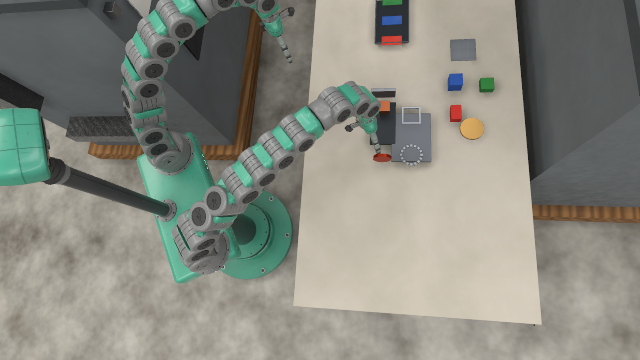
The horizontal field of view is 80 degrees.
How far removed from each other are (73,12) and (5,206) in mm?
2126

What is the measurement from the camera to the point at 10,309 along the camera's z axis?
2435mm

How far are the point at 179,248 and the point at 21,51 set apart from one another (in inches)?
39.93

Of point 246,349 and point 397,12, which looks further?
point 246,349

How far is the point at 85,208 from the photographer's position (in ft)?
8.347

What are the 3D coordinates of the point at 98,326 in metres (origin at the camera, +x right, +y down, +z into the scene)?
(-1.345, 0.890, 2.314)

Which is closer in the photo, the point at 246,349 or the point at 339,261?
the point at 339,261

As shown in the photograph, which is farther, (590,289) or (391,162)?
(590,289)

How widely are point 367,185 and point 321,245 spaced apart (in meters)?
0.292

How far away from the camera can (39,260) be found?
8.187 ft

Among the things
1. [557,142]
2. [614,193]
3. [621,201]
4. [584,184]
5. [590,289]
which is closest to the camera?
[557,142]

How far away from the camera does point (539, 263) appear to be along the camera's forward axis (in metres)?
2.026

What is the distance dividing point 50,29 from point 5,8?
136 millimetres

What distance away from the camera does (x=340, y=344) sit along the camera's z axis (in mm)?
2074

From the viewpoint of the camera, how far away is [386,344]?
2.038 meters

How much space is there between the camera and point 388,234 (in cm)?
142.2

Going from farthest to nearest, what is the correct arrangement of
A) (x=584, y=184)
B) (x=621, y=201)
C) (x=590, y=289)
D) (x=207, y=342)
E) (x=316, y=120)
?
(x=207, y=342), (x=590, y=289), (x=621, y=201), (x=584, y=184), (x=316, y=120)

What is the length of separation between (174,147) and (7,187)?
2.072 meters

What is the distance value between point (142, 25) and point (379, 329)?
1793mm

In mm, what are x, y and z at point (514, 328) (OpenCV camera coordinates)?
(1002, 765, 1964)

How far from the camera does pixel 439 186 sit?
1.440 meters

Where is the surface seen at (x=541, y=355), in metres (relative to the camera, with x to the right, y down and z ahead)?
(1.112, 0.881, 1.914)

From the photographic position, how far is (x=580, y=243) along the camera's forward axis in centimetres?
202.0
